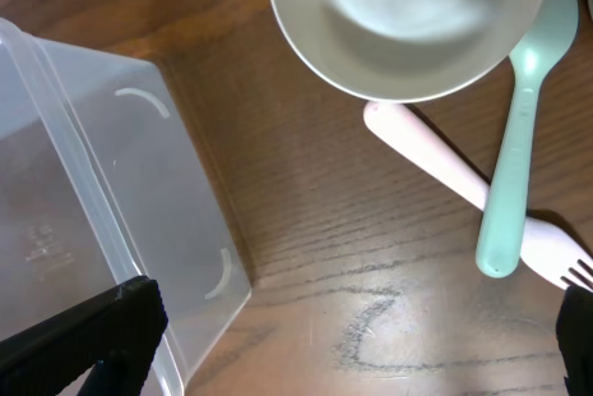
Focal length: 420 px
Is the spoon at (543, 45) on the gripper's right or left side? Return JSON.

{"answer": "right"}

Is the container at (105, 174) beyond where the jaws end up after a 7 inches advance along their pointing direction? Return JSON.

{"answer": false}

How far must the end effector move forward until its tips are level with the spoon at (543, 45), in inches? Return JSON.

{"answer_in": 5.4}

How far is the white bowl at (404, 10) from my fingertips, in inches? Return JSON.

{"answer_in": 6.8}

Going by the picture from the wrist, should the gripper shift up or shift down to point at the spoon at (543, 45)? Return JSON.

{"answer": "up"}

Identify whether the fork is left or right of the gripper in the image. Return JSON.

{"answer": "right"}

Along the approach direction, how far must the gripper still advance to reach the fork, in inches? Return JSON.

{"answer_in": 4.2}

